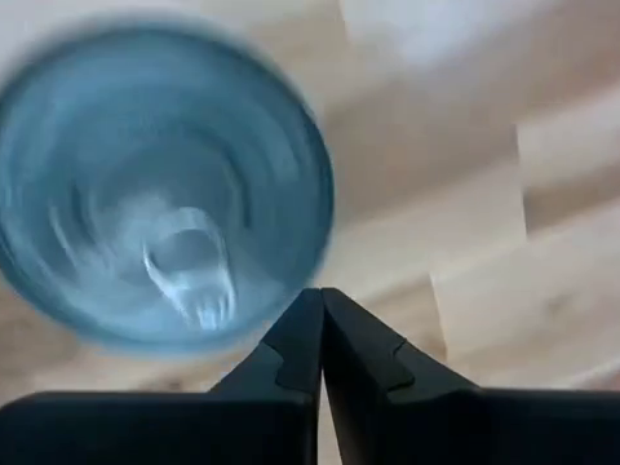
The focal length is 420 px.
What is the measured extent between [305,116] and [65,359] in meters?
0.12

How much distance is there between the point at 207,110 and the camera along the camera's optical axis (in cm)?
12.2

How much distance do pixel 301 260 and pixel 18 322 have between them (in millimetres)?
102

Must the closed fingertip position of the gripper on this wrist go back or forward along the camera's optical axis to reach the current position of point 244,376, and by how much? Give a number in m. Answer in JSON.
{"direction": "back", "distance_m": 0.048}

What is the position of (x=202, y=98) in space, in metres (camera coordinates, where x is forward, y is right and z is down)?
(0.121, -0.032, -0.039)

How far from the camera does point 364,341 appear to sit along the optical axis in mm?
74

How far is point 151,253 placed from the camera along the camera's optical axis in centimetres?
13.6

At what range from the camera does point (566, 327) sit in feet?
0.60

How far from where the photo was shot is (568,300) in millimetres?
177

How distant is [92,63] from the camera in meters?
0.11

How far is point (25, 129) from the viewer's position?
0.12m

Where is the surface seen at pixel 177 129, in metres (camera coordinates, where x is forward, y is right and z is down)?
(0.123, -0.040, -0.031)

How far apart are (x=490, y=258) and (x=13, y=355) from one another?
18.1 cm

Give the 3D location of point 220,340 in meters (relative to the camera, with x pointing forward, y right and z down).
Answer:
(0.157, -0.034, 0.041)

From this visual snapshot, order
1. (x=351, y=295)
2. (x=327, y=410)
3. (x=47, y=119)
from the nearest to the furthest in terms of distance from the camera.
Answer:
1. (x=47, y=119)
2. (x=351, y=295)
3. (x=327, y=410)

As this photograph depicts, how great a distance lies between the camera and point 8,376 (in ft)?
0.49

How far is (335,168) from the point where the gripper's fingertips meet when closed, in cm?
5.0

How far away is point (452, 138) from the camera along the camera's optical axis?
140mm

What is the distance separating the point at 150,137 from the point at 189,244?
36 mm

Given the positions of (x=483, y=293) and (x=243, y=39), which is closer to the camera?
(x=243, y=39)

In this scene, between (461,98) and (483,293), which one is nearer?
(461,98)

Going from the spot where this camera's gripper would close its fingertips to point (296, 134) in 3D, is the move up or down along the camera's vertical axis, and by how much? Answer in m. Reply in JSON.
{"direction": "up", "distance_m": 0.050}

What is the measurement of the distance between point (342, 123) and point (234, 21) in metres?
0.04

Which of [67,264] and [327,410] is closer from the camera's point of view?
[67,264]

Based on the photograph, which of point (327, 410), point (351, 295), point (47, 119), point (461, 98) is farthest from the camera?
point (327, 410)

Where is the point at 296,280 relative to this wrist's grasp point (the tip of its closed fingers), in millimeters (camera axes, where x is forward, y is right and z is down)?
(41, -9, -3)

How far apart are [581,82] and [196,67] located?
122 millimetres
